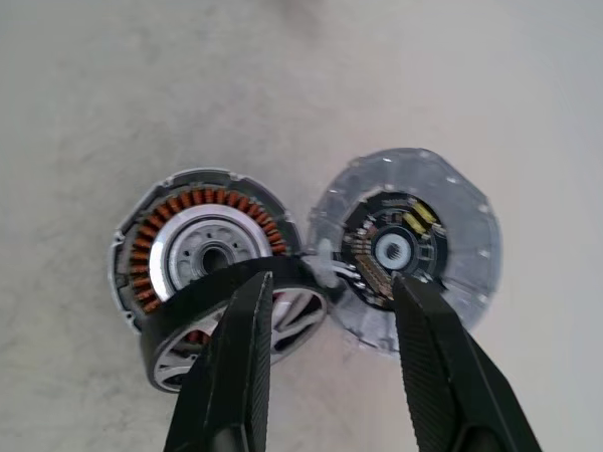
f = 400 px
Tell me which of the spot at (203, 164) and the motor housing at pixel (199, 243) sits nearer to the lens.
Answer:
motor housing at pixel (199, 243)
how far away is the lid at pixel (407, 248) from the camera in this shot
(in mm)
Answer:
152
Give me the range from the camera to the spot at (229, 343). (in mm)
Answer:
72
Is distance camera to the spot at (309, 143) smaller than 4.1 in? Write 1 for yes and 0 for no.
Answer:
0
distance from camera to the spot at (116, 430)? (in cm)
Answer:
17.9
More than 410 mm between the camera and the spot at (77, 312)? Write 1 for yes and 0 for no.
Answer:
0
